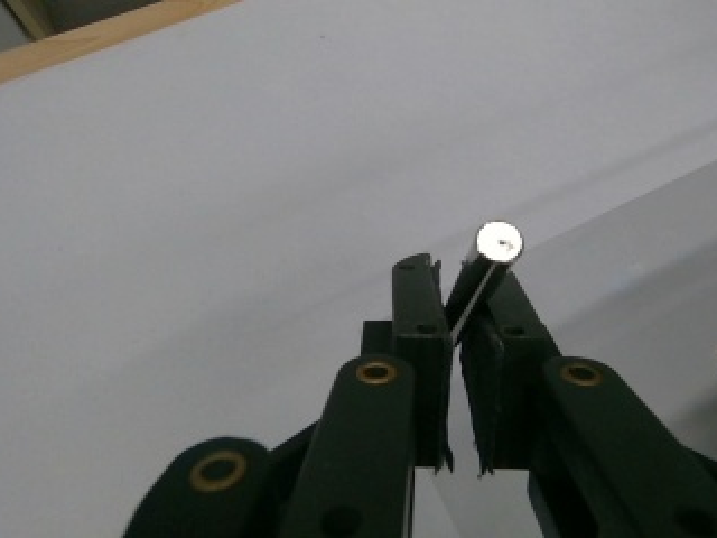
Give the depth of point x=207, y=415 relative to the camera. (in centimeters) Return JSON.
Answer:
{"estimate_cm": 17.6}
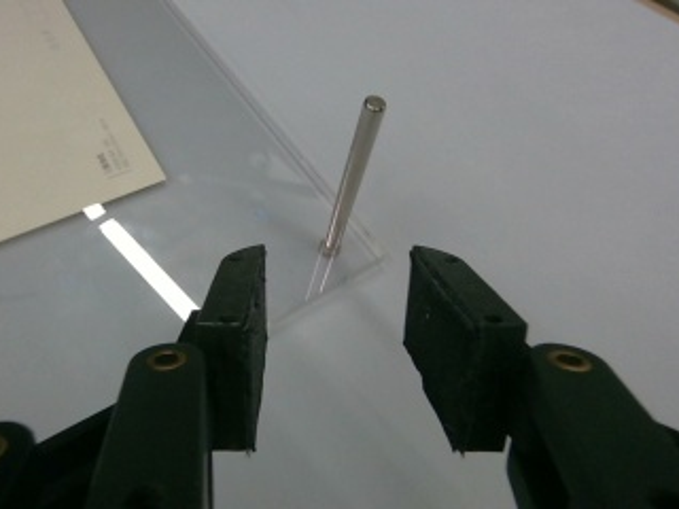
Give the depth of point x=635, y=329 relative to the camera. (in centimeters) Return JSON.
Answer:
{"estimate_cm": 18.0}
